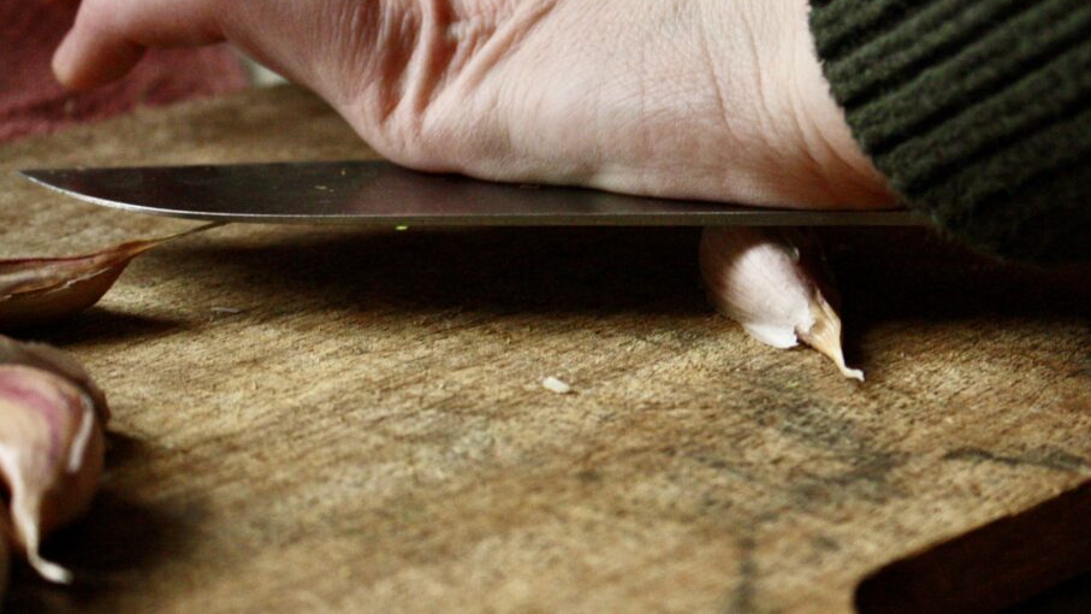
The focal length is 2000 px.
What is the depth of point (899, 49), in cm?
32.0
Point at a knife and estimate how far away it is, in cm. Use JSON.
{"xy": [397, 198], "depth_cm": 36.7}
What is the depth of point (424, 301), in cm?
36.0
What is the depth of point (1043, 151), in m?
0.310
